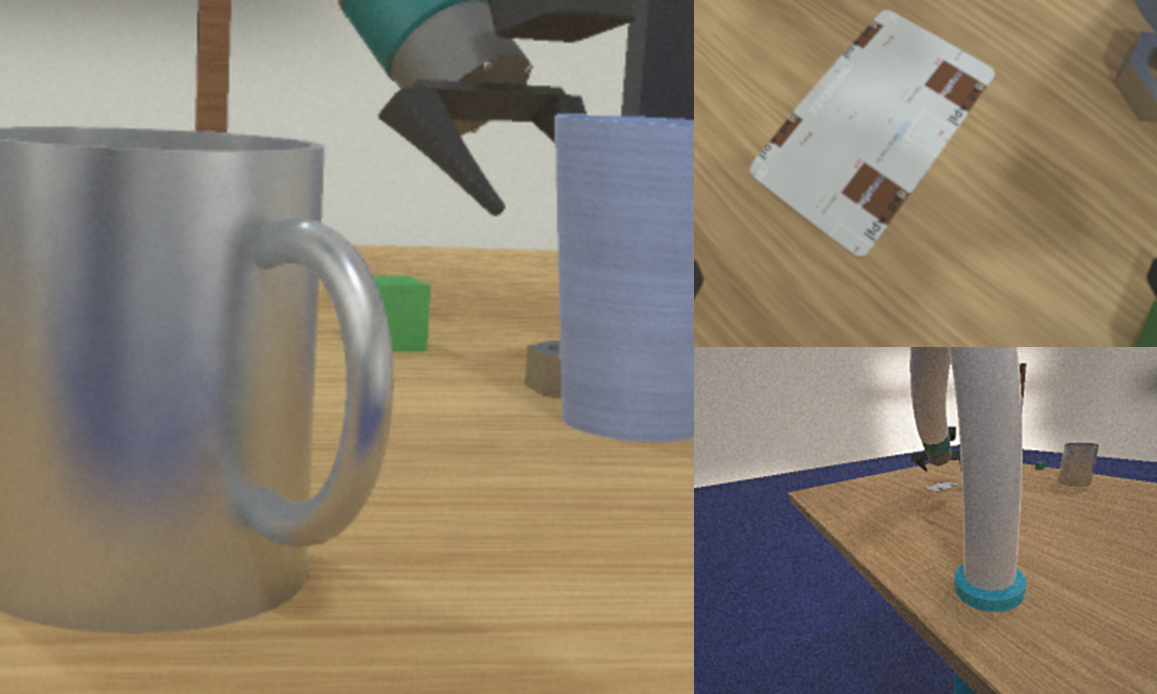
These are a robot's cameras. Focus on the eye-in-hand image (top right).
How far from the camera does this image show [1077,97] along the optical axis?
15.9cm

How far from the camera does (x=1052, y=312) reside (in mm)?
136

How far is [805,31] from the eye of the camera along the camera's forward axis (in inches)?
6.55

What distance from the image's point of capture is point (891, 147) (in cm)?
15.1

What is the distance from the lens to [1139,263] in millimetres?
141

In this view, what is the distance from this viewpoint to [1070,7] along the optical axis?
0.564ft

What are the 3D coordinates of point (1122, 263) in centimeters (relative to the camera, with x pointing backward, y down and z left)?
(-14.1, 3.2, -7.0)

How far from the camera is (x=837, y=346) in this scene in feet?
0.434

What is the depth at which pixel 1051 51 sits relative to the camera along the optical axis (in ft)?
0.541

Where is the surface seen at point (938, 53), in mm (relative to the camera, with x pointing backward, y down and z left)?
(-163, -47, -5)

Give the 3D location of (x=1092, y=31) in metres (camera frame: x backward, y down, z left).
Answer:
(-0.168, -0.061, -0.072)

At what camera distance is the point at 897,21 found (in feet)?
0.547
